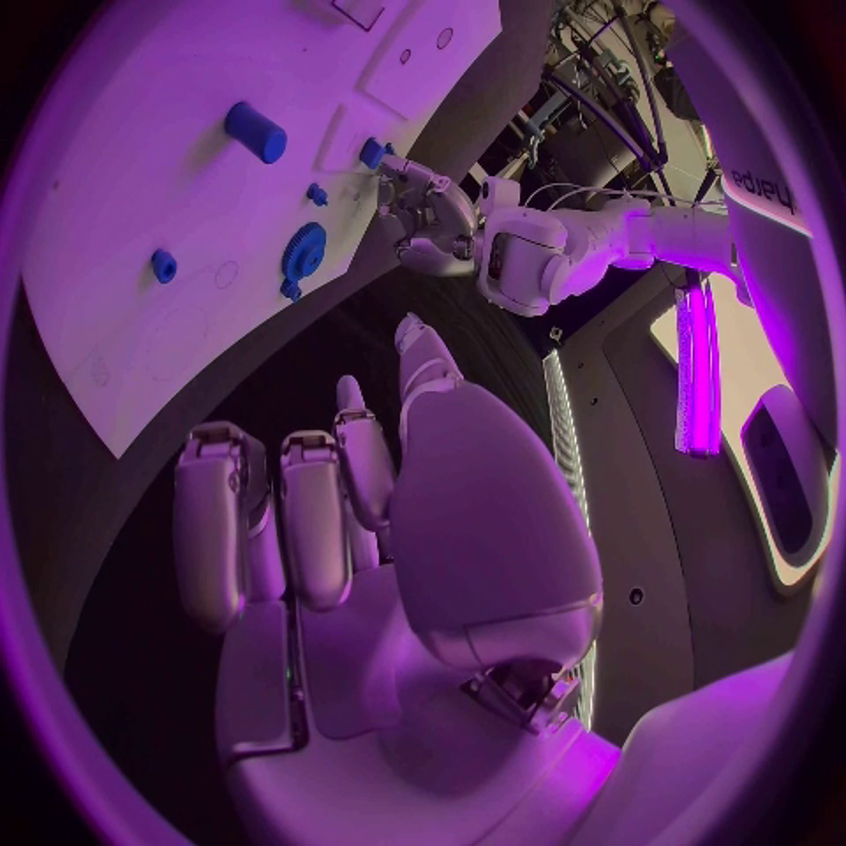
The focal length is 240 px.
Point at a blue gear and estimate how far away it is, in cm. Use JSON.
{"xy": [304, 254], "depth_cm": 21.7}
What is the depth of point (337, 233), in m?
0.273
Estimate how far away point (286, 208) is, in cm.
16.1
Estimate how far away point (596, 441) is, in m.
1.813
